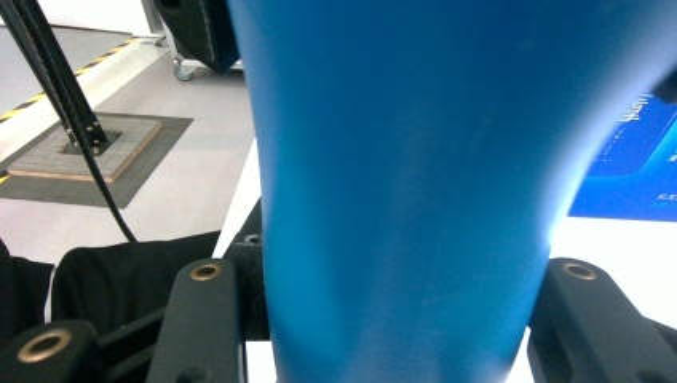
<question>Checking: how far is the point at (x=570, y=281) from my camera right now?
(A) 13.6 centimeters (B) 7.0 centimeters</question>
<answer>(B)</answer>
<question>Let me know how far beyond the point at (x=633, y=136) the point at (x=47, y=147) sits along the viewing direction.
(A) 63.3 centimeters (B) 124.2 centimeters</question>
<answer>(B)</answer>
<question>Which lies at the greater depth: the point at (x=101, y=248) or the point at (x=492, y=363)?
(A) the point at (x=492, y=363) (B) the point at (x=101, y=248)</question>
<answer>(B)</answer>
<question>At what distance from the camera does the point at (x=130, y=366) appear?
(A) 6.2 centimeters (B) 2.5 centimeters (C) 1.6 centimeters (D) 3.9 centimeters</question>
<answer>(A)</answer>
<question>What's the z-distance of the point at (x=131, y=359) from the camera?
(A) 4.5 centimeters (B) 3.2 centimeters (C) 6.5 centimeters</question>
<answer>(C)</answer>
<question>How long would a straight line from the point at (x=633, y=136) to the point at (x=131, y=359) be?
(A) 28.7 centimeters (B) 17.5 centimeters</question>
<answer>(A)</answer>
